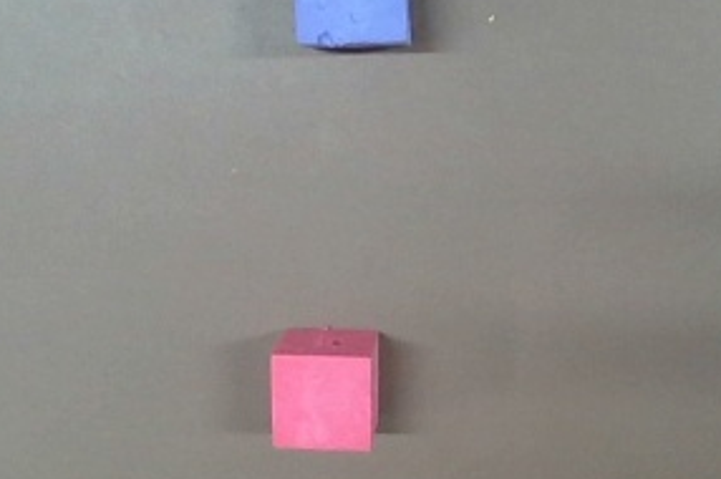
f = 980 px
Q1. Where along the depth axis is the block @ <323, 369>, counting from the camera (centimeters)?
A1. 58.0 cm

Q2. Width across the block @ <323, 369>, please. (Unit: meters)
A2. 0.062 m

